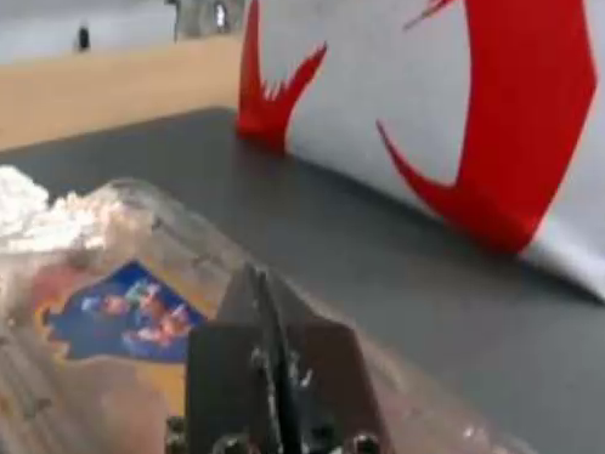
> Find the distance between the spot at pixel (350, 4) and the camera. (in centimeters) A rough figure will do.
~35 cm
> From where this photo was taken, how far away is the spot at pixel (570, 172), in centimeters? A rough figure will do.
~30 cm
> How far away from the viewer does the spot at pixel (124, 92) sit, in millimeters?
~556 mm
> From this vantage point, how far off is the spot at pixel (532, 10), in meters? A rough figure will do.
~0.29 m
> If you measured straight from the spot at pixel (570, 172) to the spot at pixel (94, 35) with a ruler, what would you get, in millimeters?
~3046 mm
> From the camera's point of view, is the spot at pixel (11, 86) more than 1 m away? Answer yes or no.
no
